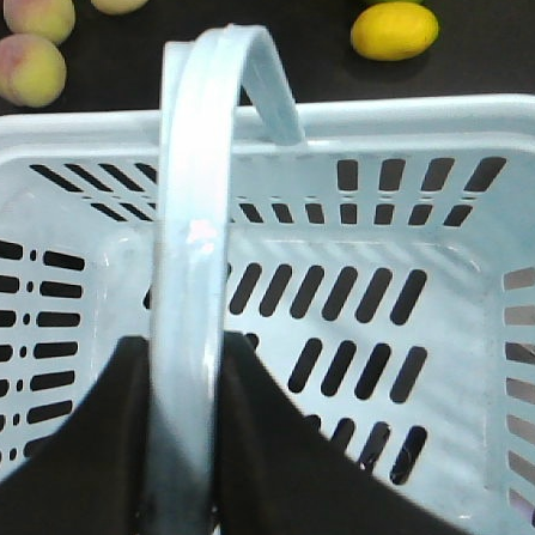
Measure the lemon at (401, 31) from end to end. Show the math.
Physical size: about 8.0 cm
Edges: (351, 31), (438, 31)
Apparent size = 438 - 351 = 87 px
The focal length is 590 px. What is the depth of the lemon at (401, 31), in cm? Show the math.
Depth = focal length * physical size / apparent size = 590 * 8.0 / 87 = 54.3 cm
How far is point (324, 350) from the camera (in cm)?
33.0
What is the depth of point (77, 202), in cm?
31.6
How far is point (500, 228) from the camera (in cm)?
26.1
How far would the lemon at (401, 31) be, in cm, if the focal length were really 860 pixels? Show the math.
Depth = focal length * physical size / apparent size = 860 * 8.0 / 87 = 79.1 cm
